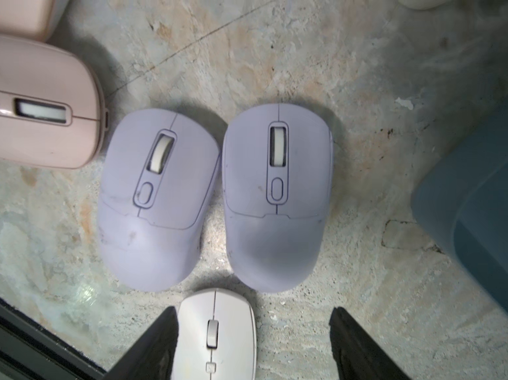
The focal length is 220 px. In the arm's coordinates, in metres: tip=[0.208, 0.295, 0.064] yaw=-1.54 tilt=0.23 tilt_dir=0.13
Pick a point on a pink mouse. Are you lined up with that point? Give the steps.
Pink mouse: at (14, 99)
Going straight down, the gripper lands at: (252, 277)
Offset right in the picture ≈ -0.112 m
Offset up in the picture ≈ 0.088 m
Picture right, in the arm's axes = (cos(yaw), sin(yaw)) = (cos(-1.54), sin(-1.54)) = (0.031, -1.000)
Picture up, in the arm's axes = (-sin(yaw), cos(yaw)) = (1.000, 0.031)
Move = offset right * picture right + offset up * picture up = -0.112 * (0.031, -1.000) + 0.088 * (1.000, 0.031) = (0.085, 0.115) m
Target = tip + move = (0.208, 0.295) + (0.085, 0.115) = (0.293, 0.410) m
Length of the move = sqrt(0.085^2 + 0.115^2) = 0.143 m
Lined up (within 0.02 m)? 0.143 >= 0.02, so no
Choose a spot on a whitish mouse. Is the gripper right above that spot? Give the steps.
Whitish mouse: at (215, 341)
Going straight down, the gripper lands at: (252, 277)
Offset right in the picture ≈ -0.023 m
Offset up in the picture ≈ -0.048 m
Picture right, in the arm's axes = (cos(yaw), sin(yaw)) = (cos(-1.54), sin(-1.54)) = (0.031, -1.000)
Picture up, in the arm's axes = (-sin(yaw), cos(yaw)) = (1.000, 0.031)
Move = offset right * picture right + offset up * picture up = -0.023 * (0.031, -1.000) + (-0.048) * (1.000, 0.031) = (-0.049, 0.022) m
Target = tip + move = (0.208, 0.295) + (-0.049, 0.022) = (0.159, 0.317) m
Length of the move = sqrt((-0.049)^2 + 0.022^2) = 0.054 m
Lined up (within 0.02 m)? 0.054 >= 0.02, so no
